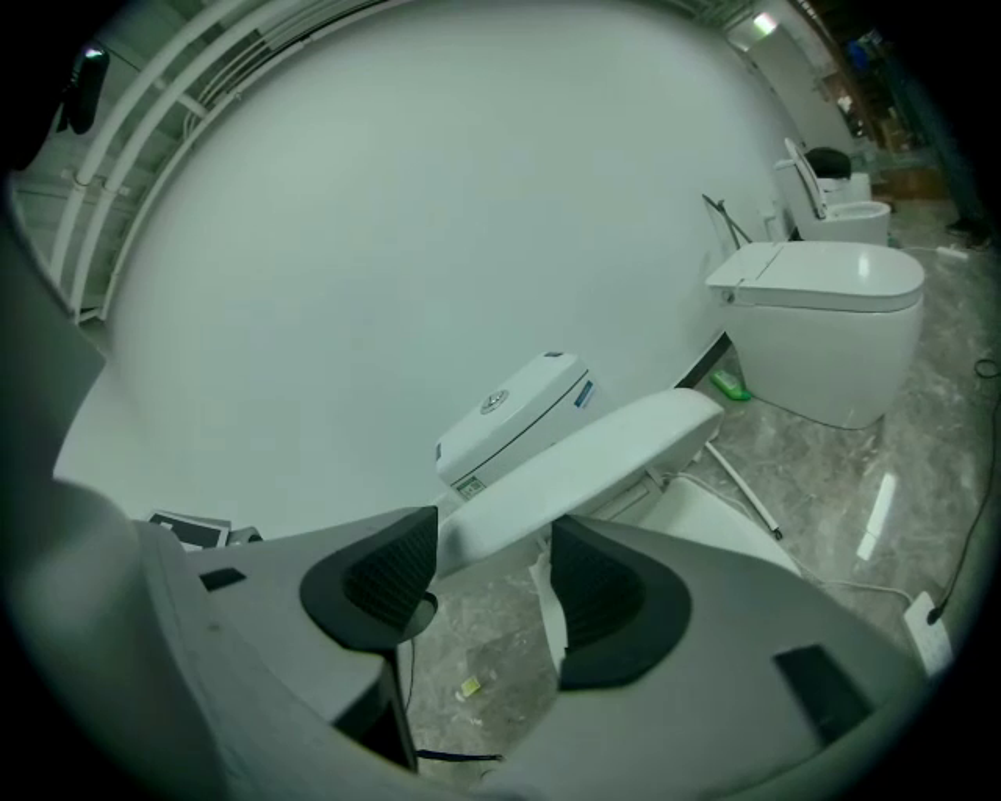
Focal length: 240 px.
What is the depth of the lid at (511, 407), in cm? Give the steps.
Actual size: about 31.7 cm
Opposite edges: (437, 467), (575, 356)
Apparent size = sqrt((575 - 437)^2 + (467 - 356)^2) = 177 px
Distance = focal length * actual size / apparent size = 240 * 31.7 / 177 = 43.0 cm
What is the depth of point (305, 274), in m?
0.58
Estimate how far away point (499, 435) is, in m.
0.38
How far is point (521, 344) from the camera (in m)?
0.76
